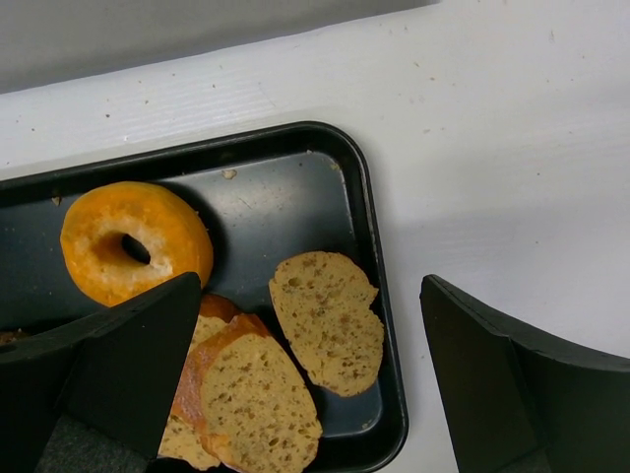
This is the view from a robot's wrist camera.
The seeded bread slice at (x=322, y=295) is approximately 5.4 centimeters in width.
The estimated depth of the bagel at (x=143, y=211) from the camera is 23.7 centimeters.
